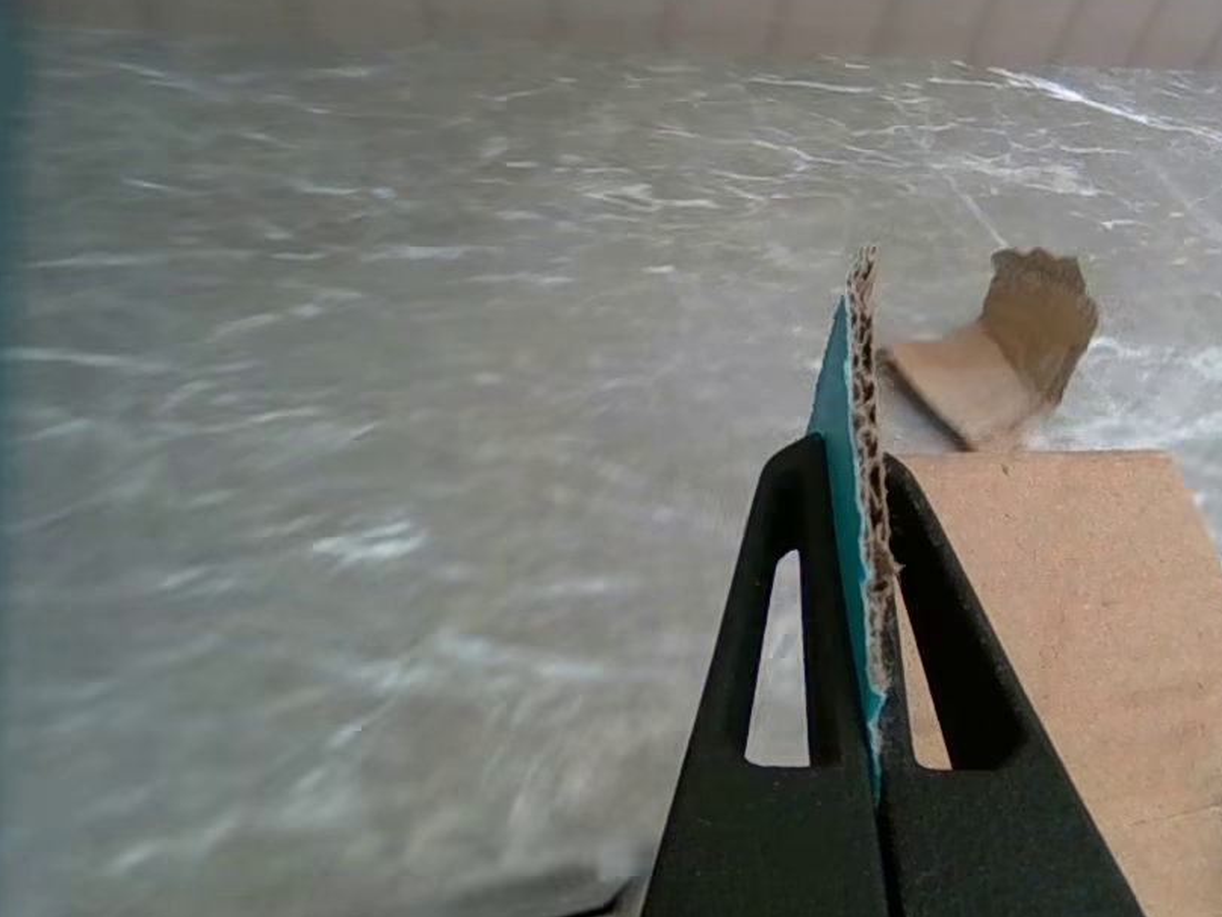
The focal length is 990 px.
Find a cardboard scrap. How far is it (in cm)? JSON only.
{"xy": [986, 374], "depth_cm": 53.0}
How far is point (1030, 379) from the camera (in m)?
0.530
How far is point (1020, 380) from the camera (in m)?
0.532
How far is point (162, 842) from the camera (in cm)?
31.0
